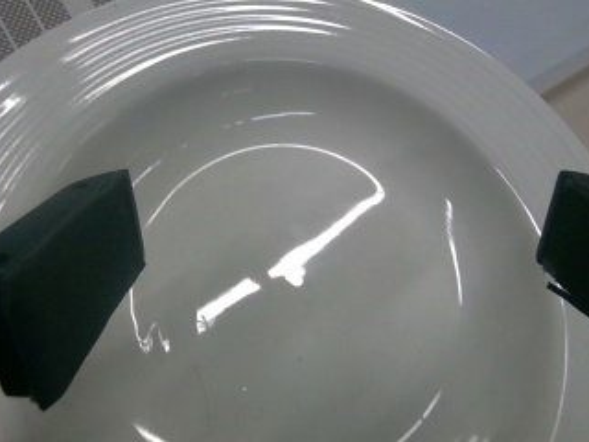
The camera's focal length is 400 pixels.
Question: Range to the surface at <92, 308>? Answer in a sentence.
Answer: The distance from the camera to the surface at <92, 308> comes out to 6.8 centimeters.

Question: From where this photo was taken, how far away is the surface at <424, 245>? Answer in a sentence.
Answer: From the lens, the surface at <424, 245> is about 14.4 centimeters away.

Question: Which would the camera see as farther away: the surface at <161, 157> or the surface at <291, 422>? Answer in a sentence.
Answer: Of the surface at <161, 157> and the surface at <291, 422>, the more distant from the viewpoint is the surface at <161, 157>.

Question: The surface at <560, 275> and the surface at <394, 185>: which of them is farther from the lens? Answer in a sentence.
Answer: Between the surface at <560, 275> and the surface at <394, 185>, the more distant from the lens is the surface at <394, 185>.

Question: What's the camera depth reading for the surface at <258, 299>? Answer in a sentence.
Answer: Seen from the camera, the surface at <258, 299> lies at a depth of 13.2 centimeters.

